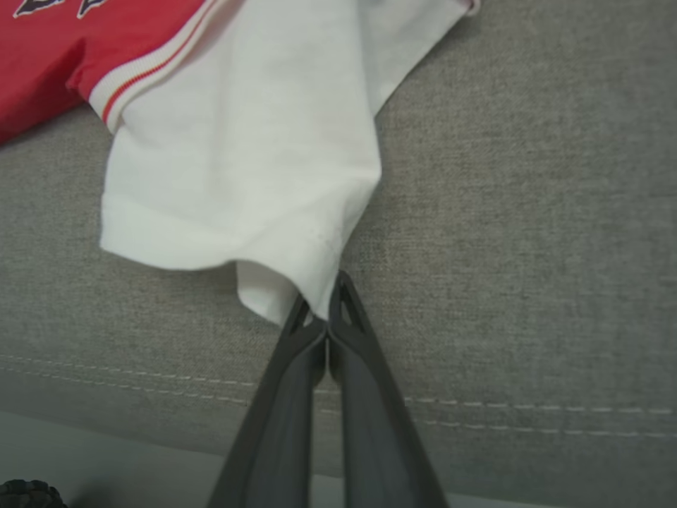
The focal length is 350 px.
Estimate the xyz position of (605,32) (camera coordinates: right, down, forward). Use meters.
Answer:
(0.079, -0.066, 0.104)

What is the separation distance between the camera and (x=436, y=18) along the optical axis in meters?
0.107

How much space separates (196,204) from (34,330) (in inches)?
3.93

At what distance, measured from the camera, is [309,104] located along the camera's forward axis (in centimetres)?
9.8

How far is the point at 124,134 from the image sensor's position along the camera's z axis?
0.381 feet

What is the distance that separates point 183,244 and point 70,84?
0.097 meters

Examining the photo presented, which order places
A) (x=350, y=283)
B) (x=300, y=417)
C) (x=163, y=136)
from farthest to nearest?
1. (x=163, y=136)
2. (x=350, y=283)
3. (x=300, y=417)

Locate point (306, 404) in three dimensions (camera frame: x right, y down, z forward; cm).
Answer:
(-0.6, 2.8, 6.4)

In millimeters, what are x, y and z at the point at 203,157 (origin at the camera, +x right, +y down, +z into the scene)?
(-42, -30, 105)

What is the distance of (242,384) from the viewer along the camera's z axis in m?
0.108

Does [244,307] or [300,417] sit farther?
[244,307]

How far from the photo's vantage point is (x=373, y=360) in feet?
0.224

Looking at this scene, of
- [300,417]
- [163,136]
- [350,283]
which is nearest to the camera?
[300,417]

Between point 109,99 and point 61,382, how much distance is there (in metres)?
0.110

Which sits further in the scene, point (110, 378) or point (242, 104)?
point (110, 378)

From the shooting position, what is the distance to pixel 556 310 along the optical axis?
90 millimetres

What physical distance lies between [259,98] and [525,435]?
114mm

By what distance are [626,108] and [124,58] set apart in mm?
159

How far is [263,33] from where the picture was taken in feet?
0.322

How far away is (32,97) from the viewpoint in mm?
135

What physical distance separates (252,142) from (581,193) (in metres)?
0.090

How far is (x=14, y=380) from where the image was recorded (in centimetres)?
13.3
